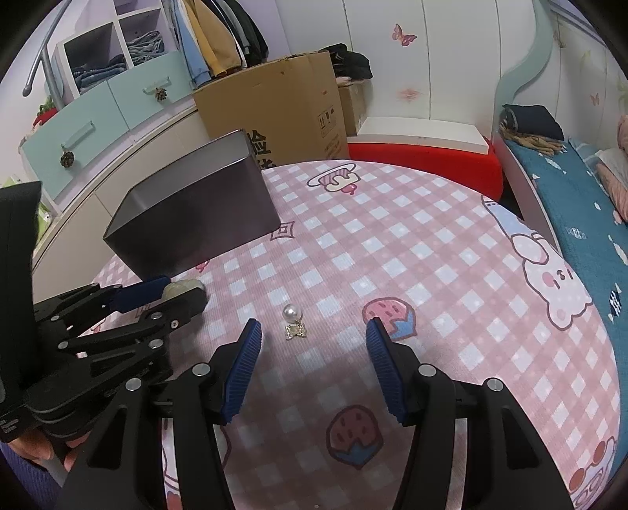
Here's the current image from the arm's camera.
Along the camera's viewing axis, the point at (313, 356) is 126 mm out.
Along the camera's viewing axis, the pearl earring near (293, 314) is 138 mm out.
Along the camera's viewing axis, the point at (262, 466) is 90 mm out.
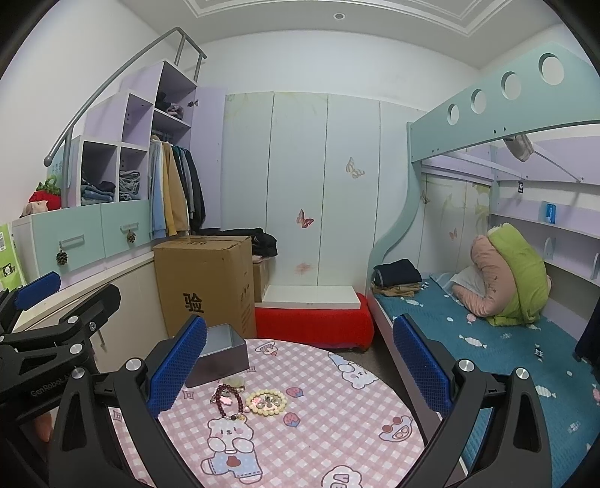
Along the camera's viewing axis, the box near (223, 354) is 395 mm out.
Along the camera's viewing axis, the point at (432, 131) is 1113 mm out.
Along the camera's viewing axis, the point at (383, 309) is 1352 mm out.
